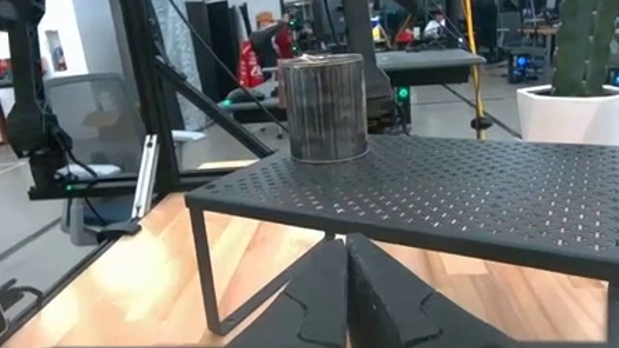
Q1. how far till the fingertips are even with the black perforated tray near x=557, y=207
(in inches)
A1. Close to 5.9 inches.

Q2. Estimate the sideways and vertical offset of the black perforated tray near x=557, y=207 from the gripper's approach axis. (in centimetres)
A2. You'd move 14.2 centimetres right and 5.6 centimetres down.

